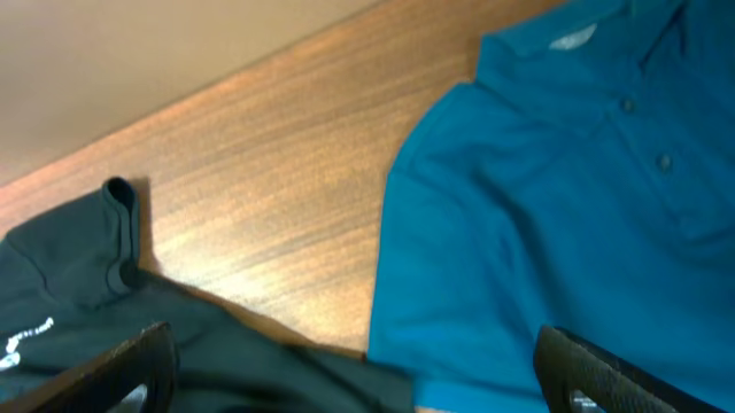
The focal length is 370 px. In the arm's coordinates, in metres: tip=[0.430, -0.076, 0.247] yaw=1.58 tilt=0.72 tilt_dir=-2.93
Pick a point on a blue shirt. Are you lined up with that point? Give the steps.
Blue shirt: pixel (559, 207)
Going straight down, the gripper lands at: (413, 319)
Offset right in the picture ≈ 0.134 m
Offset up in the picture ≈ 0.098 m
Picture right, in the arm's axes = (cos(yaw), sin(yaw)) = (cos(1.58), sin(1.58)) = (-0.009, 1.000)
Picture up, in the arm's axes = (-sin(yaw), cos(yaw)) = (-1.000, -0.009)
Move = offset right × picture right + offset up × picture up = 0.134 × (-0.009, 1.000) + 0.098 × (-1.000, -0.009) = (-0.099, 0.133) m
Goal = tip + move = (0.430, -0.076) + (-0.099, 0.133) = (0.331, 0.057) m
Distance to move = √((-0.099)² + 0.133²) = 0.166 m
Lined up (within 0.02 m)? 0.166 ≥ 0.02, so no
